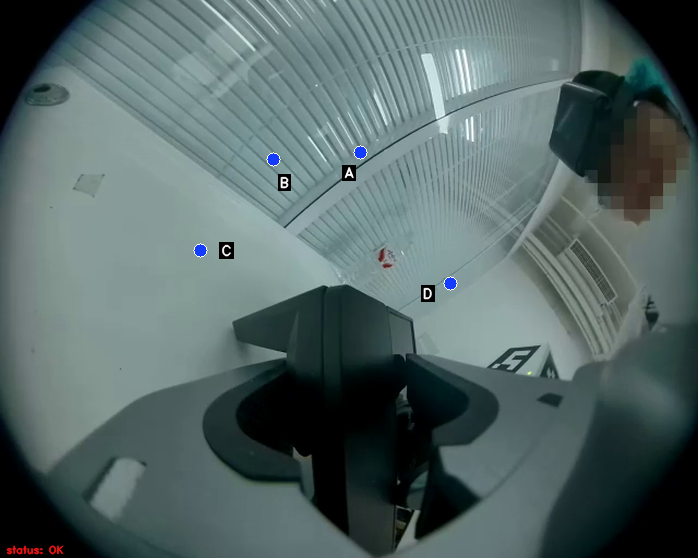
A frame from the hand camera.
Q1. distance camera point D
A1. 1422 millimetres

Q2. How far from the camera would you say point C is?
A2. 126 millimetres

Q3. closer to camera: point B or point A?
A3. point B

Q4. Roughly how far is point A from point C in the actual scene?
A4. 333 millimetres

